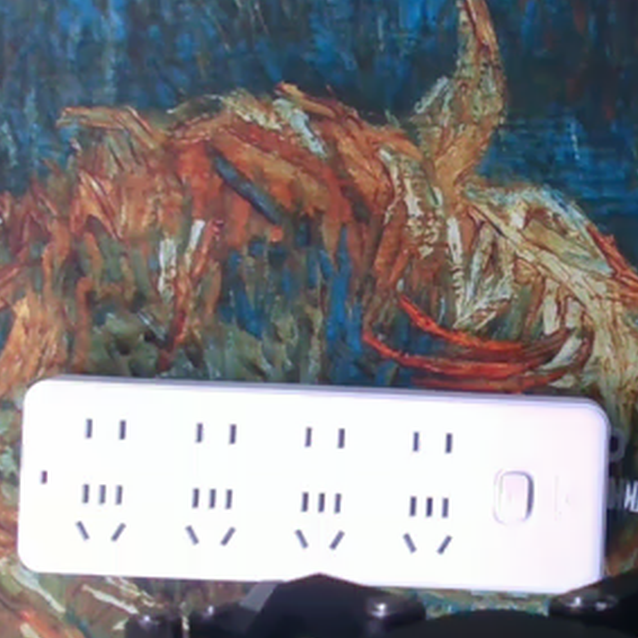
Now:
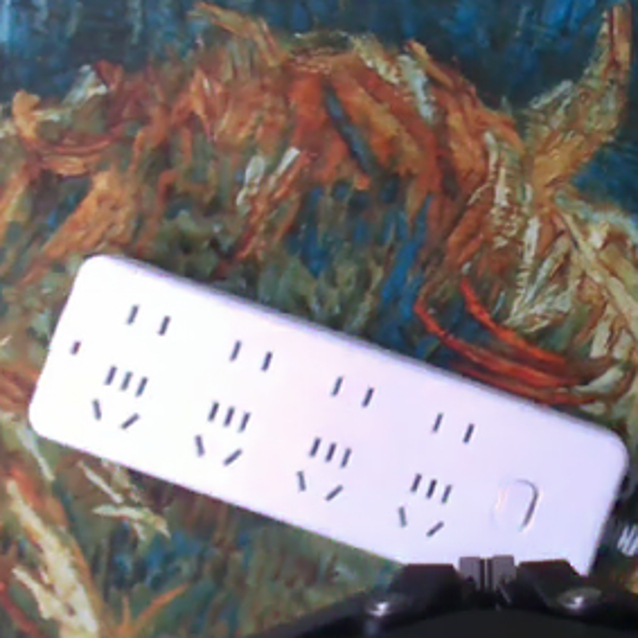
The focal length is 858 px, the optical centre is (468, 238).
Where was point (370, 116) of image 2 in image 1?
[263, 167]
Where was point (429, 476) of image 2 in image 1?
[424, 496]
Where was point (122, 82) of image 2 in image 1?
[14, 207]
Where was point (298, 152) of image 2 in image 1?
[204, 223]
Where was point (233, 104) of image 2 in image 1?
[126, 196]
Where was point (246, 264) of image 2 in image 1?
[187, 347]
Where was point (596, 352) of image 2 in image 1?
[549, 328]
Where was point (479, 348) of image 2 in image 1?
[436, 358]
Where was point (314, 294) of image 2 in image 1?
[262, 355]
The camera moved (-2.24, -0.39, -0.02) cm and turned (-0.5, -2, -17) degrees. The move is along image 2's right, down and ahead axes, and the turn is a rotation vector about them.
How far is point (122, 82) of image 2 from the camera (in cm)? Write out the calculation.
Match in image 1: (14, 207)
Lens distortion: too large to triangulate
Estimated depth ~ 44.7 cm
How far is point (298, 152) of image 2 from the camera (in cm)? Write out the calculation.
Match in image 1: (204, 223)
Lens distortion: small
Corrected for the turn = (204, 223) rotated by (0.5, 2, 17) degrees = (253, 144)
Shift in x = 253 - 298 = -45 px
Pixels from centre = 253 - 468 = -215 px
Depth = (focal length * move right - pixels from centre * move ahead) / shift = (858 * (-2.24) - (-215) * (-0.02)) / (-45) = (-1921.92 - 4.3) / (-45) = -1926.22 / (-45) = 42.8 cm
